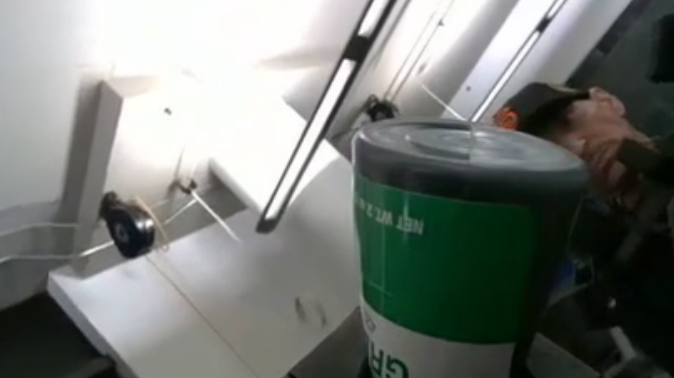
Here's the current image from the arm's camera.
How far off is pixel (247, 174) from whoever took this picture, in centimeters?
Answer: about 334.1 cm
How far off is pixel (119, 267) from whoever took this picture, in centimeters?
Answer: about 328.7 cm
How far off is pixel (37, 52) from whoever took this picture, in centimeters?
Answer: about 220.5 cm
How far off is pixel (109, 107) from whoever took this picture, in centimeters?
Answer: about 261.2 cm
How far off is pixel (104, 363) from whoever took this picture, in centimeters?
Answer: about 306.0 cm
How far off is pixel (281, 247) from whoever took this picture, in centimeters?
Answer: about 347.5 cm
